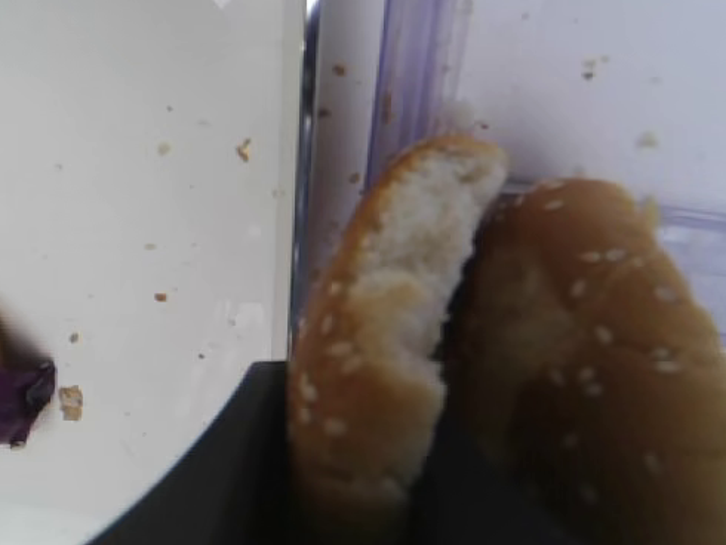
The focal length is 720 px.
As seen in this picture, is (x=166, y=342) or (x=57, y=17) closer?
(x=57, y=17)

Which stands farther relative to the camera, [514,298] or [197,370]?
[197,370]

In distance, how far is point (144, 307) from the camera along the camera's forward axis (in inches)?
7.53

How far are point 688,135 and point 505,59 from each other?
0.135 feet

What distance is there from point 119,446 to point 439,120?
0.14m

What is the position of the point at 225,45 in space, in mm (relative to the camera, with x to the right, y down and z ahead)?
(-29, -48, 150)

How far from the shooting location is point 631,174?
158mm

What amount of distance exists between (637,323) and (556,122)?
68 millimetres

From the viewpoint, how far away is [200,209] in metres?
0.17

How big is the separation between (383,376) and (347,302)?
1.0 cm

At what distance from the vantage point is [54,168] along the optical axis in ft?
0.56

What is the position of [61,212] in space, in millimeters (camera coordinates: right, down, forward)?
(-75, -15, 178)

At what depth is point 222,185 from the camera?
169 mm

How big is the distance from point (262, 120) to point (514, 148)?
0.06 meters

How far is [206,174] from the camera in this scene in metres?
0.17

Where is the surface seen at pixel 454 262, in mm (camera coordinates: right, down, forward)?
(12, -1, 97)

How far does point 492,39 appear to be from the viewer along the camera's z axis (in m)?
0.15

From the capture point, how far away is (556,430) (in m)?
0.10

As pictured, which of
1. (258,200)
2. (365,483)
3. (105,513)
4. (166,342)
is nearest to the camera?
(365,483)

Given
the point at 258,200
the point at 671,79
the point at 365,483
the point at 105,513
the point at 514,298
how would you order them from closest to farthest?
the point at 365,483, the point at 514,298, the point at 671,79, the point at 258,200, the point at 105,513

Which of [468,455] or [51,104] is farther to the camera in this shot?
[51,104]

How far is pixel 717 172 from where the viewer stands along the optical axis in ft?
0.51

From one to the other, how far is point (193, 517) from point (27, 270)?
13.5cm
